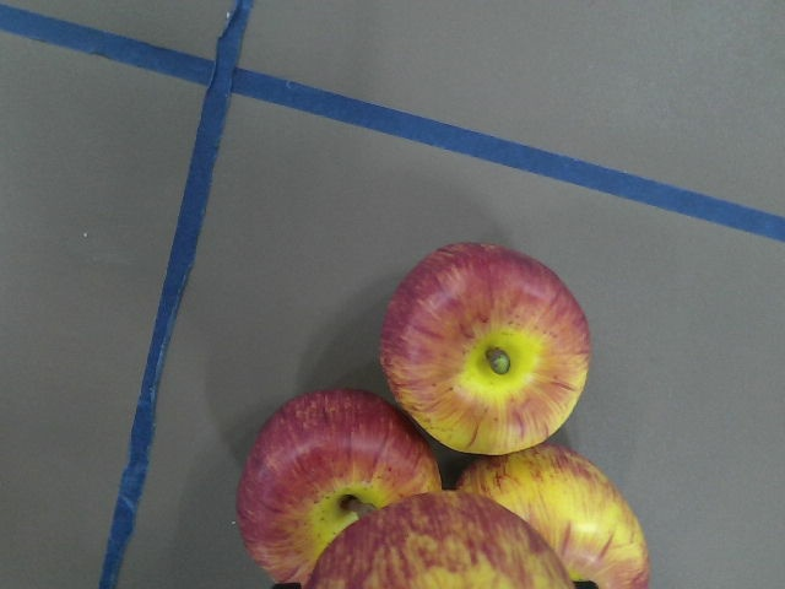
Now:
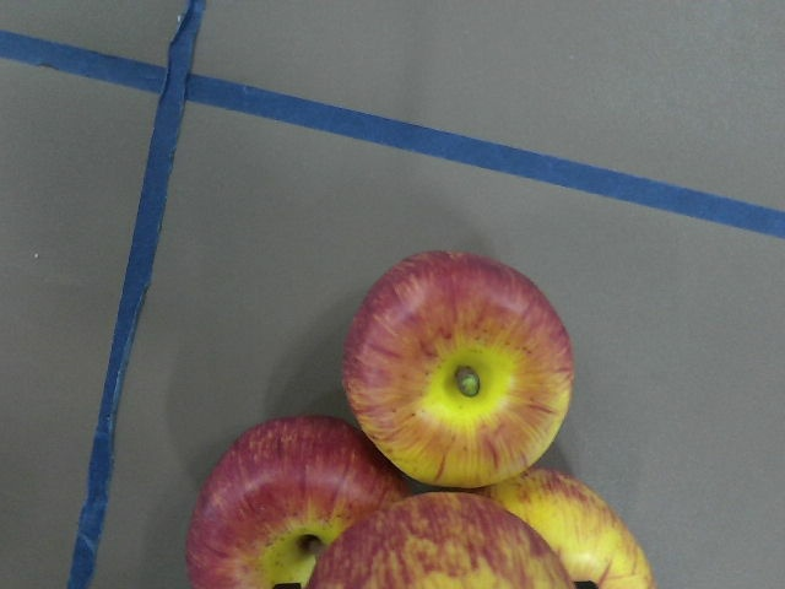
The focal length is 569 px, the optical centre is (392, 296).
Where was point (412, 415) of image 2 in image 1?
[450, 389]
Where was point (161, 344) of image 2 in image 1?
[203, 320]
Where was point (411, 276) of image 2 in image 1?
[452, 266]
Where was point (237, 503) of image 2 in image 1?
[290, 465]
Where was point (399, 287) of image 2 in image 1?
[441, 276]
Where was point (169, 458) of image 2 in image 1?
[208, 426]
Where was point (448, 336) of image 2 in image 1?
[485, 320]
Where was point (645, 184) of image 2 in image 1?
[652, 186]
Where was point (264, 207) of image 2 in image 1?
[303, 196]
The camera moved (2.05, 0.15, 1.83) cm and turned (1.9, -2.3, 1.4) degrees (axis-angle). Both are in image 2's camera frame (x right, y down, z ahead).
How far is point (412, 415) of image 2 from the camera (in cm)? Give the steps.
Same point in image 1: (450, 389)
Lens distortion: small
Without the rotation = (450, 389) rotated by (-1.9, 2.3, -1.4) degrees = (476, 407)
Disparity in x = 476 - 412 = 64 px
Pixels from centre = 476 - 392 = 84 px
Depth = (focal length * move right - pixels from centre * move ahead) / disparity = (569 * 2.05 - 84 * 1.83) / 64 = (1166.45 - 153.72) / 64 = 1012.73 / 64 = 15.8 cm
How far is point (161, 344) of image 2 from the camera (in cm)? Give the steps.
Same point in image 1: (203, 320)
Lens distortion: small
Without the rotation = (203, 320) rotated by (-1.9, 2.3, -1.4) degrees = (229, 343)
Disparity in x = 229 - 161 = 68 px
Pixels from centre = 229 - 392 = -163 px
Depth = (focal length * move right - pixels from centre * move ahead) / disparity = (569 * 2.05 - (-163) * 1.83) / 68 = (1166.45 - (-298.29)) / 68 = 1464.74 / 68 = 21.5 cm
